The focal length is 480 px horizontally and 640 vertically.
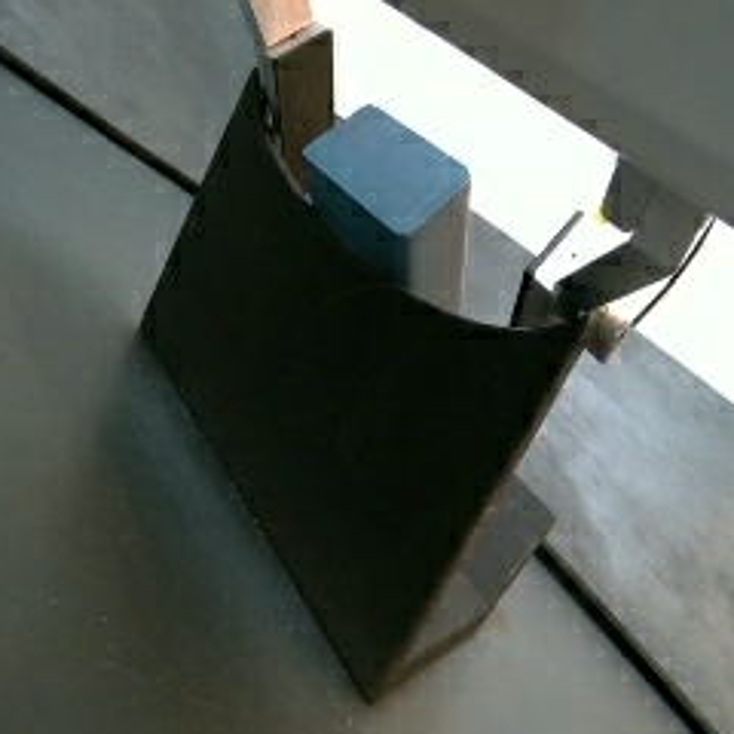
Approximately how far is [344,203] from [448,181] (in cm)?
2.6

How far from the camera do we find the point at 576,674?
0.642 ft

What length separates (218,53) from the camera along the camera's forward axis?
0.462 metres

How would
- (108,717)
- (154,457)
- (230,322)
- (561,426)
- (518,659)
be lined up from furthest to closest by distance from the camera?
(561,426), (518,659), (230,322), (154,457), (108,717)

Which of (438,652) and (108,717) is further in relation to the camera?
(438,652)

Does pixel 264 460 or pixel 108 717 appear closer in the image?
pixel 108 717

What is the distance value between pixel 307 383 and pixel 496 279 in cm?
34.8

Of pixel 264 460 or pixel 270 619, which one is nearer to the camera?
pixel 270 619

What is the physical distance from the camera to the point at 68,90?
0.335 metres

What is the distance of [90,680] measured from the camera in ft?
0.219

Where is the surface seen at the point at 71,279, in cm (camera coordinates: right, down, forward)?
(-9.6, -2.1, 15.4)

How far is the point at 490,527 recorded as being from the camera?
180 mm

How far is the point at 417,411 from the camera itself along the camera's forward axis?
0.106m

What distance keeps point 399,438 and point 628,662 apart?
0.237m

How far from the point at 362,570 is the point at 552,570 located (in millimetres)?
229

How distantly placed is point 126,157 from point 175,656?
1.163 feet

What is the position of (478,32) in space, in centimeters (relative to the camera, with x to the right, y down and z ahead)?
(1.7, -3.9, 7.3)

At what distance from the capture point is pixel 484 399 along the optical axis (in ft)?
0.324

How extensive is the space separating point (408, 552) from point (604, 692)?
0.154m

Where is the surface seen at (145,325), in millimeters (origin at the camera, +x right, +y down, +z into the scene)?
(-75, -10, 161)

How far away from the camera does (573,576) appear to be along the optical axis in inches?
11.32

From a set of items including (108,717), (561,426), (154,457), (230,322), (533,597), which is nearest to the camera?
(108,717)

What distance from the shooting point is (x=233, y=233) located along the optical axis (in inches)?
5.66
